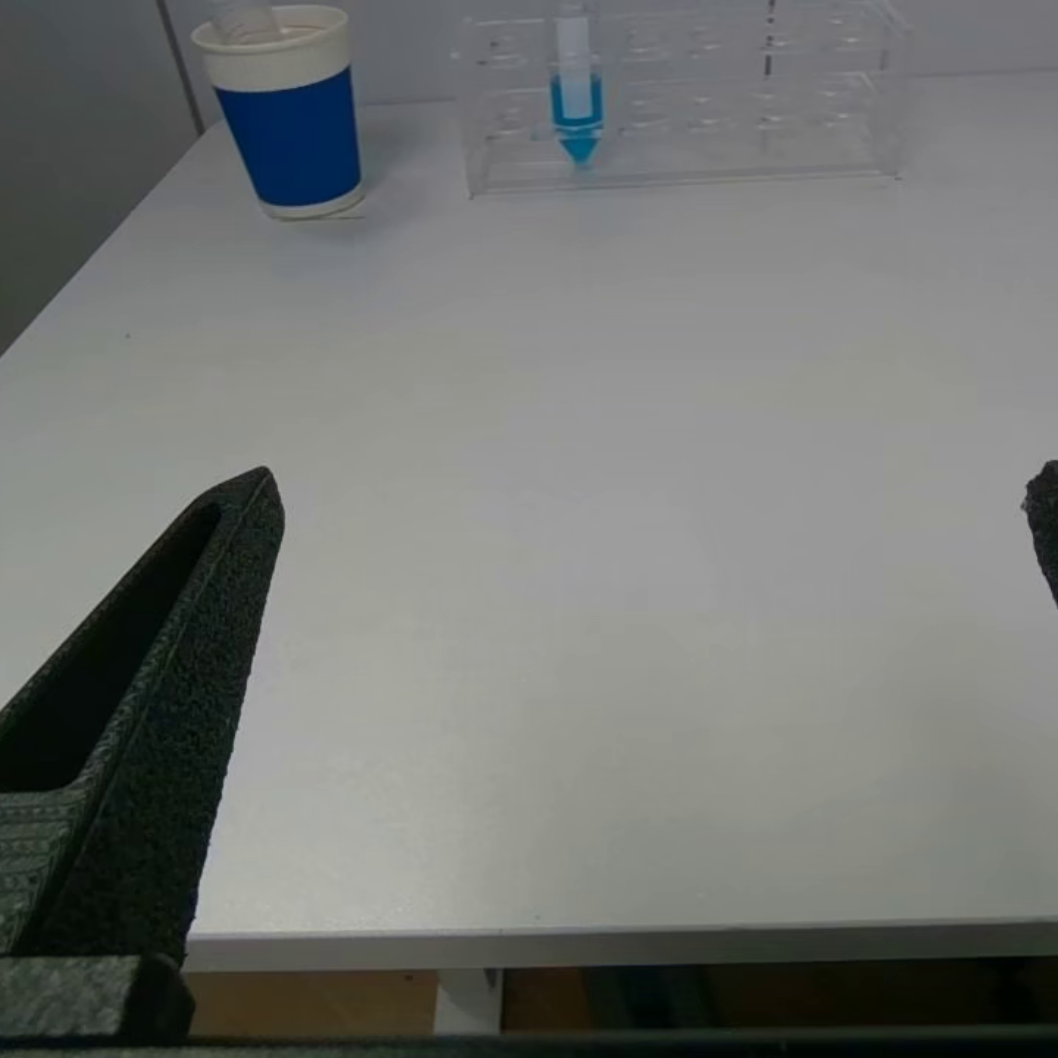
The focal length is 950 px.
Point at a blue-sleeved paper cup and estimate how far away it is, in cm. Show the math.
Location: (284, 78)
Edge pixels: (229, 127), (353, 98)
Size in pixels = sqrt((353 - 229)**2 + (127 - 98)**2) = 127 px
Real size ~ 6.5 cm
Distance from the camera = focal length * real size / size in pixels = 950 * 6.5 / 127 = 48.6 cm
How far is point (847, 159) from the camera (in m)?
0.538
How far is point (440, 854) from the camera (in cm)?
23.2
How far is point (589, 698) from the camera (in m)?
0.264
